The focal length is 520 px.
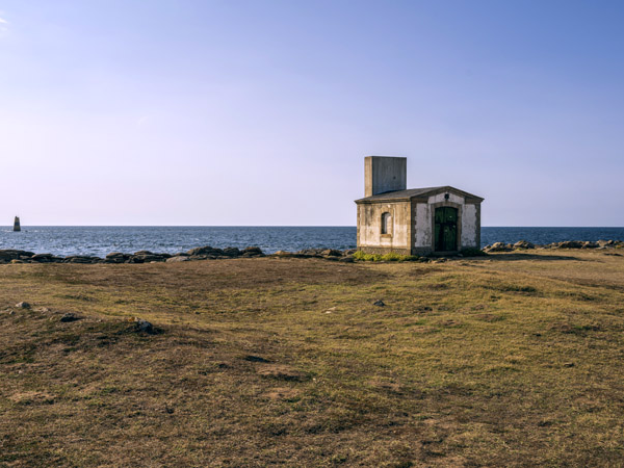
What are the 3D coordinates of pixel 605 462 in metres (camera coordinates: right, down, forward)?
(3.26, 2.54, 5.95)

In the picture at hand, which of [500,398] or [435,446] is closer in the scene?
[435,446]

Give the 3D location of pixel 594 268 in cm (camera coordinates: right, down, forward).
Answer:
(1266, 157, 2405)

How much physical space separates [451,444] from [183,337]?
5452mm

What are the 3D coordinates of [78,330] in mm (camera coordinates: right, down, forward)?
(-4348, 1794, 9607)

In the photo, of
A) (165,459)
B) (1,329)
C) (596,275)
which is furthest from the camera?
(596,275)

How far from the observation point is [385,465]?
219 inches

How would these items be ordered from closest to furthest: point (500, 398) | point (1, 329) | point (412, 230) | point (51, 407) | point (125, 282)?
1. point (51, 407)
2. point (500, 398)
3. point (1, 329)
4. point (125, 282)
5. point (412, 230)

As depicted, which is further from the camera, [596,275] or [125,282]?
[596,275]

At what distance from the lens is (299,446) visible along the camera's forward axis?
19.3 feet

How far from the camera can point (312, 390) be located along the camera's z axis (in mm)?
7642

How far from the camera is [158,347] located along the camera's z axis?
9037 millimetres

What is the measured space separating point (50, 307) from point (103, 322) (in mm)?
2198

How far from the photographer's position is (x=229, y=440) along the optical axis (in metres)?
5.94

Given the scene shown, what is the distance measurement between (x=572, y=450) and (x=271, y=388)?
3882mm

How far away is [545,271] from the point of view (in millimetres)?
22388

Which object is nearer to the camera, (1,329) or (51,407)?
(51,407)

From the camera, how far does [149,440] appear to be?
5.82 m

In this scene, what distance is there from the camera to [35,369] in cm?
799

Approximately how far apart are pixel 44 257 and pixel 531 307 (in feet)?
88.4

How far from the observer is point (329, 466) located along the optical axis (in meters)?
5.49

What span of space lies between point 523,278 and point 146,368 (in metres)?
13.9

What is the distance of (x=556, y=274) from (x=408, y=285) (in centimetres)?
792
